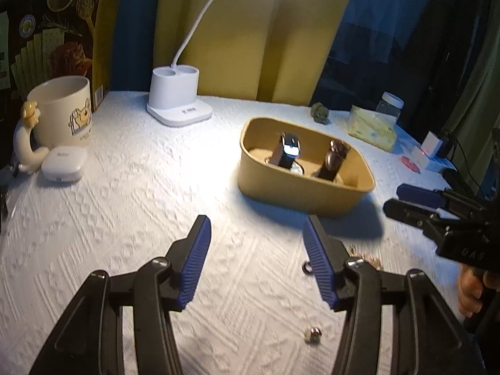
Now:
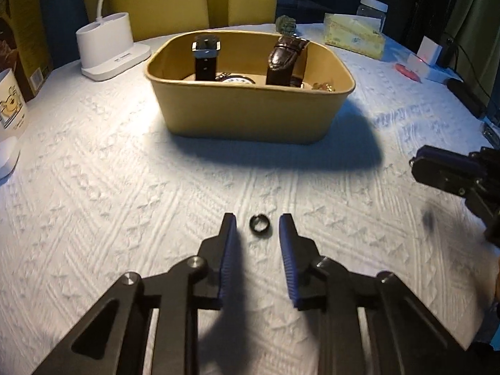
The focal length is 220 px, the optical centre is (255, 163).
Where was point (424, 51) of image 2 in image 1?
[427, 145]
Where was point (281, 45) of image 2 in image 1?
[333, 150]
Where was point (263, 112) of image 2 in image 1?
[317, 196]
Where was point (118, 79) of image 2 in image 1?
[186, 131]
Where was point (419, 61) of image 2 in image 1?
[421, 153]
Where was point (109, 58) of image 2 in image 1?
[176, 106]
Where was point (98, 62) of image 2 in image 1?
[166, 106]
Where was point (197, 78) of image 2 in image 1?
[279, 164]
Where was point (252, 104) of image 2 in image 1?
[313, 191]
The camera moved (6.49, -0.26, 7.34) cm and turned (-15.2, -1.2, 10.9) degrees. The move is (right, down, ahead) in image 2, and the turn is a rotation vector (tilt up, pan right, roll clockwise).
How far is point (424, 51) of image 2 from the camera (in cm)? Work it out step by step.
Same point in image 1: (427, 145)
Lens distortion: too large to triangulate
Estimated depth ~ 33.0 cm
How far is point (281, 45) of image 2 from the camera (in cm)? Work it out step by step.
Same point in image 1: (333, 150)
Lens distortion: too large to triangulate
Estimated depth ~ 15.7 cm
